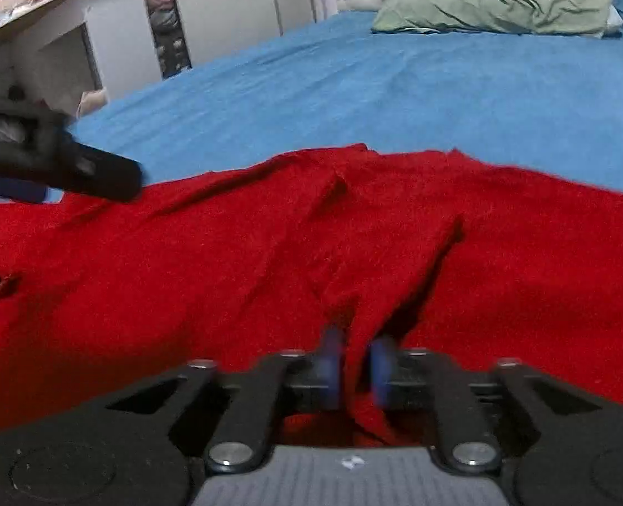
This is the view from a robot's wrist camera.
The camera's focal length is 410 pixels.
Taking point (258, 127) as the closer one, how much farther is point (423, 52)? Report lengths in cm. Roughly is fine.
22 centimeters

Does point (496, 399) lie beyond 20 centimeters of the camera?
No

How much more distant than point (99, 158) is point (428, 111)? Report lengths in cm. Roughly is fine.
22 centimeters

